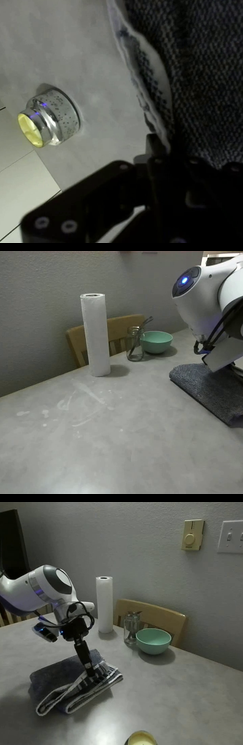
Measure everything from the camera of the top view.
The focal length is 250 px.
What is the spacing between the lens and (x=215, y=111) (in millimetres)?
164

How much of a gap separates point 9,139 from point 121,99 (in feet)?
5.662

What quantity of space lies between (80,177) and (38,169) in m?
1.528

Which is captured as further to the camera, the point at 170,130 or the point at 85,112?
the point at 85,112

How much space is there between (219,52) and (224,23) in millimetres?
17

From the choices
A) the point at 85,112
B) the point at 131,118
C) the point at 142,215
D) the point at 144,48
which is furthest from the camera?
the point at 85,112

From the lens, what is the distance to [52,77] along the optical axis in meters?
0.366

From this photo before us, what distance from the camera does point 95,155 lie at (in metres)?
0.401

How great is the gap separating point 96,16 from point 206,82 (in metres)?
0.150

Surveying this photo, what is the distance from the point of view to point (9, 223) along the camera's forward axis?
1.693 m

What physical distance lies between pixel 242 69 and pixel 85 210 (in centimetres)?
12.6

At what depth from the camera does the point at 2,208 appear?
1.687 m

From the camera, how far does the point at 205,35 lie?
0.156 m

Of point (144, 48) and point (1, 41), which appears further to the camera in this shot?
point (1, 41)

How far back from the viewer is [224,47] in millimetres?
153

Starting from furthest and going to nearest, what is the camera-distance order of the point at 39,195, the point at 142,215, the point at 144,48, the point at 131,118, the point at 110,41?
the point at 39,195, the point at 131,118, the point at 110,41, the point at 144,48, the point at 142,215

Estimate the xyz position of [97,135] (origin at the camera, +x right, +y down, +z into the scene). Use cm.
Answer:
(-3.6, 2.1, 36.7)

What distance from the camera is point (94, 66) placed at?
11.63 inches

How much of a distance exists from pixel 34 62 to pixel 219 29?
303 mm

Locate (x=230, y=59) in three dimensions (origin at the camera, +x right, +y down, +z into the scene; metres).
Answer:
(0.067, -0.038, 0.154)

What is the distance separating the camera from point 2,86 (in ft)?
1.694

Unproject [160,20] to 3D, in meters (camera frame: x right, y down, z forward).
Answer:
(0.024, -0.064, 0.156)

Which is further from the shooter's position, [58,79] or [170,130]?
[58,79]
